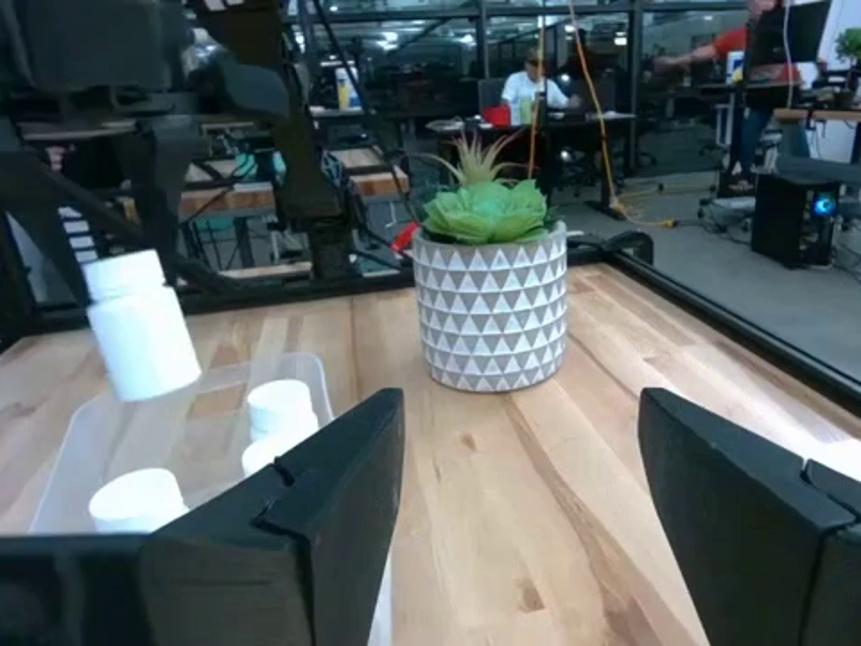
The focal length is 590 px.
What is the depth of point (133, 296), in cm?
27.2
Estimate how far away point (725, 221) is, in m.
3.91
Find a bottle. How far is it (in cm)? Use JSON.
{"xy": [133, 313], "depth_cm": 27.1}
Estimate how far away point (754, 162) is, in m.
3.77
